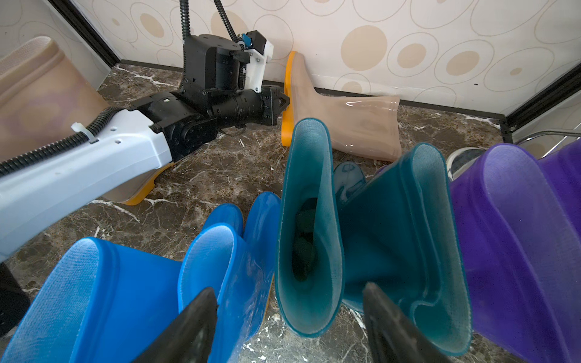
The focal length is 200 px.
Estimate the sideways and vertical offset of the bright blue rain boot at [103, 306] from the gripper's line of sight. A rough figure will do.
Slide 14 cm left and 6 cm down.

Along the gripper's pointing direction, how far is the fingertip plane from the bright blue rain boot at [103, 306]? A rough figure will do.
About 3 cm along the axis.

